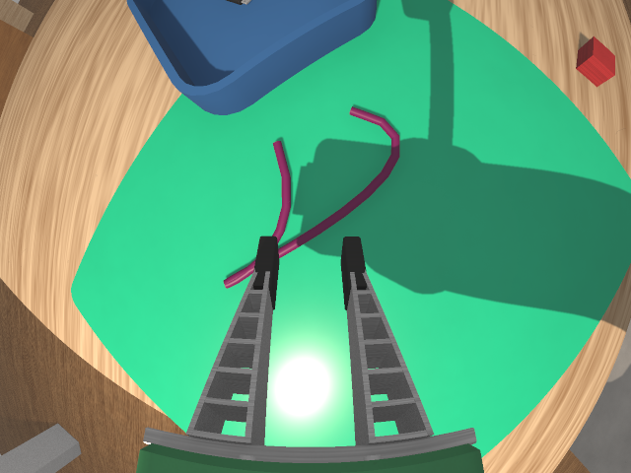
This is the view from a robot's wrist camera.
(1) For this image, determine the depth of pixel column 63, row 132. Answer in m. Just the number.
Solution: 0.250
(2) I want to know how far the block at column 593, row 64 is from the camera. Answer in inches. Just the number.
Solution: 5.9
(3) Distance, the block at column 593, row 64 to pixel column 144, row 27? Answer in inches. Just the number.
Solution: 16.4
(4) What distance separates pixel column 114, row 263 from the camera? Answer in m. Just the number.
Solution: 0.233
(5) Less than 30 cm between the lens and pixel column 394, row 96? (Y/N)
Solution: Y.
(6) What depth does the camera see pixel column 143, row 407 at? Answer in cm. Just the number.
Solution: 100.1
